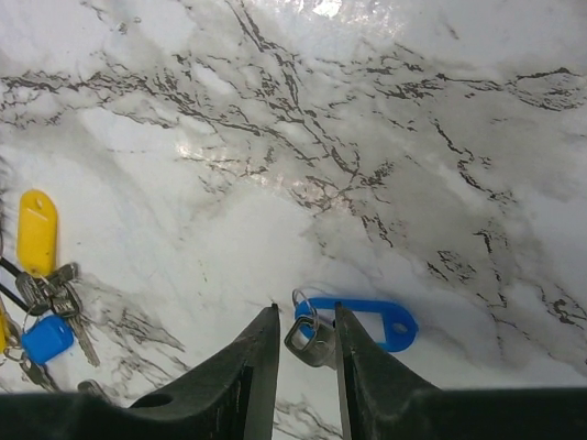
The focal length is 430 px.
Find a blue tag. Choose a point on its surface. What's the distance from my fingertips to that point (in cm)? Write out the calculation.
Where the fingertips would meet: at (306, 317), depth ≈ 14.9 cm
Blue tag: at (51, 334), depth ≈ 25.0 cm
Ahead = object depth - fingertip depth = 25.0 - 14.9 = 10.1 cm
Right of the fingertips ≈ -15.3 cm
Down from the fingertips ≈ 2.4 cm
Straight-line distance = √(ahead² + right² + down²) = √(10.1² + (-15.3)² + 2.4²) = 18.5 cm
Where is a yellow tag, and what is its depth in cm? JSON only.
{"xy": [39, 212], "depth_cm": 21.5}
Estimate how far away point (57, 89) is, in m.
0.184
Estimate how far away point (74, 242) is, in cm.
21.7
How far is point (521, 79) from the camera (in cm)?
12.0
